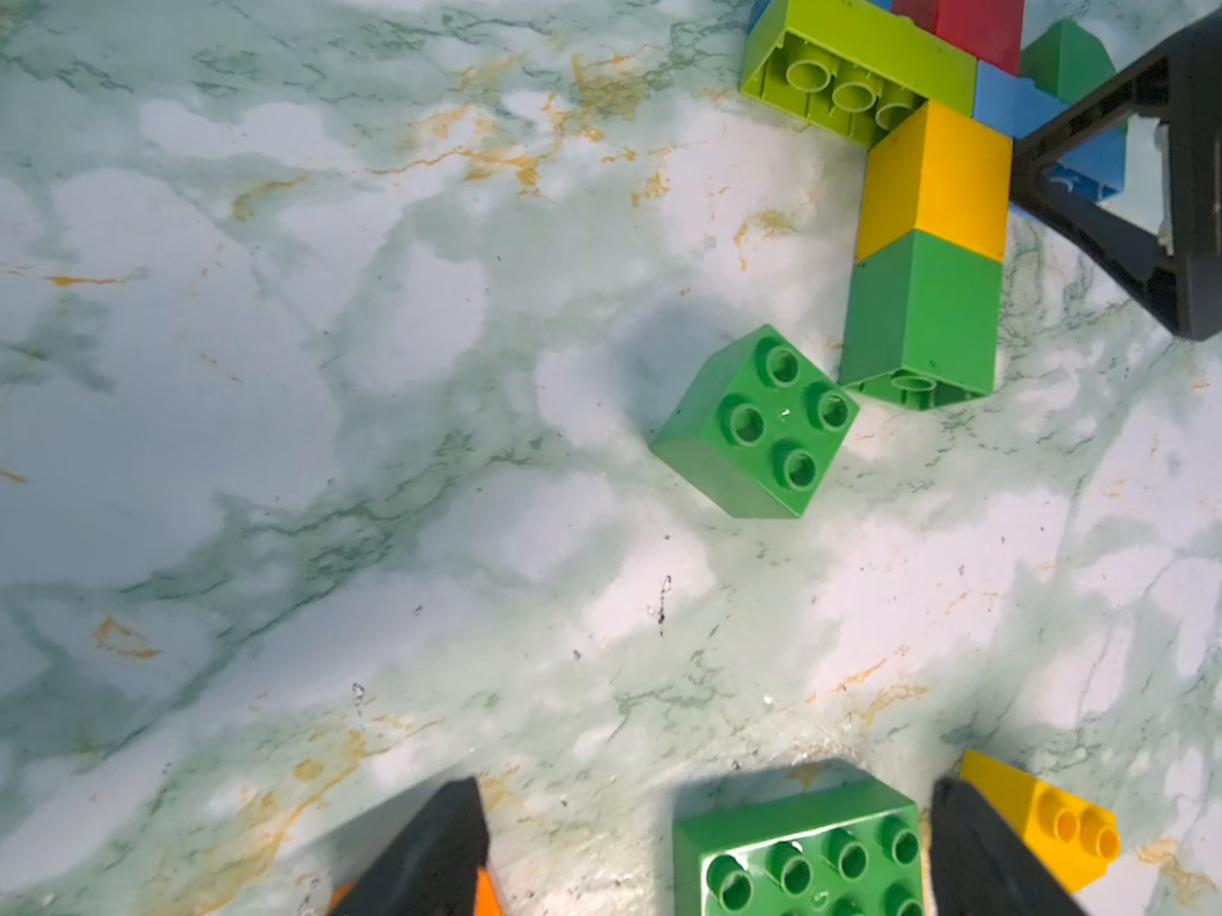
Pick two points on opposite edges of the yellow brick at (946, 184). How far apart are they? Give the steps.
Physical size ≈ 4.1 cm
Edges: (866, 179), (1008, 188)
Size in the image = √((1008 - 866)² + (188 - 179)²) = 142 px
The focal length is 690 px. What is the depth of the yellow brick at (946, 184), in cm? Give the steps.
Depth = focal length · physical size / size in the image = 690 · 4.1 / 142 = 19.9 cm
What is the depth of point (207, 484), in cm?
15.2
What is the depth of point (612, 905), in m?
0.173
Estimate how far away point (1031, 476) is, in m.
0.237
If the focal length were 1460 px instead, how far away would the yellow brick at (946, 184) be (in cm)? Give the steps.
Depth = focal length · physical size / size in the image = 1460 · 4.1 / 142 = 42.2 cm
